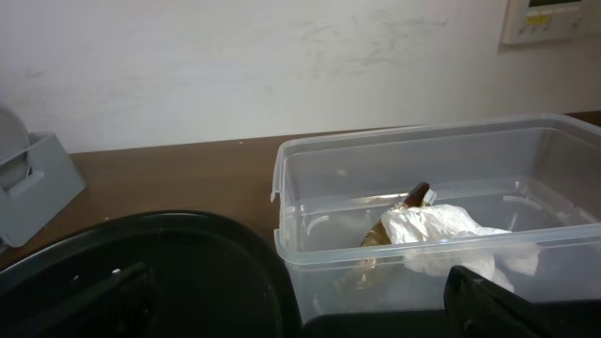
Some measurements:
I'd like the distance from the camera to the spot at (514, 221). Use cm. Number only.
34.6
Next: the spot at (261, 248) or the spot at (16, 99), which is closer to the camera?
spot at (261, 248)
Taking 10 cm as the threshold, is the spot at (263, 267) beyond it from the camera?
yep
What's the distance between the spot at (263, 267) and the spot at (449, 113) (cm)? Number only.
49.6
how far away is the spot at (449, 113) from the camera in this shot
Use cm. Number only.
60.7
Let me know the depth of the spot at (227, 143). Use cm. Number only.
63.0
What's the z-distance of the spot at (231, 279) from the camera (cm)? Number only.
31.0
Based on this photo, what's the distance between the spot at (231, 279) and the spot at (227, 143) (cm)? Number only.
36.8
